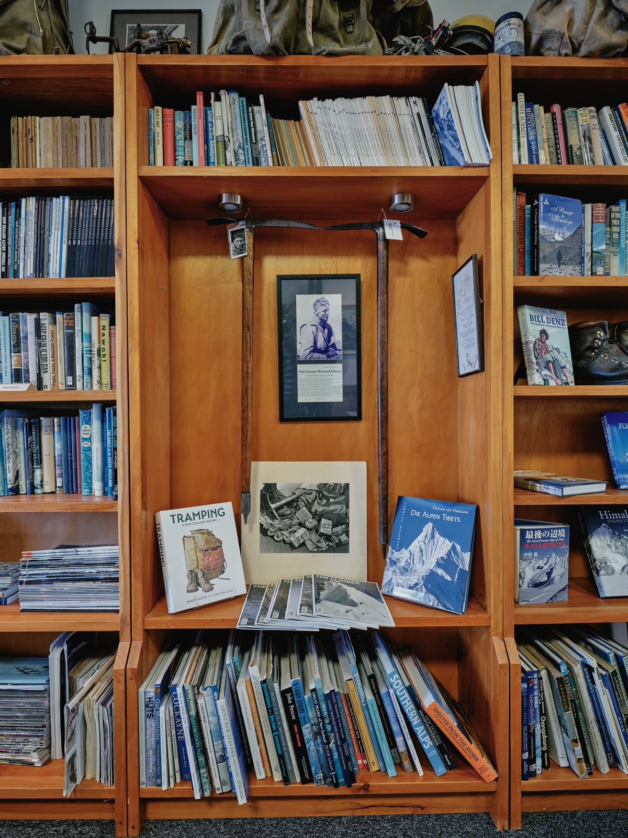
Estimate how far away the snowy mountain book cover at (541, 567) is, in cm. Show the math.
Edge pixels: (541, 521), (541, 603)
Physical size ≈ 23.9 cm
Size in pixels = 603 − 521 = 82 px
Focal length ≈ 470 px
Depth = focal length × physical size ÷ size in pixels = 470 × 23.9 ÷ 82 = 137.0 cm
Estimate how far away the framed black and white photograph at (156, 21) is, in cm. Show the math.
Edge pixels: (109, 31), (201, 31)
Physical size ≈ 31.2 cm
Size in pixels = 201 − 109 = 92 px
Depth = focal length × physical size ÷ size in pixels = 470 × 31.2 ÷ 92 = 159.4 cm
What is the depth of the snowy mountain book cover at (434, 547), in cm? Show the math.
Edge pixels: (436, 500), (425, 606)
Physical size ≈ 31.8 cm
Size in pixels = √((436 − 425)² + (606 − 500)²) = 107 px
Depth = focal length × physical size ÷ size in pixels = 470 × 31.8 ÷ 107 = 139.7 cm
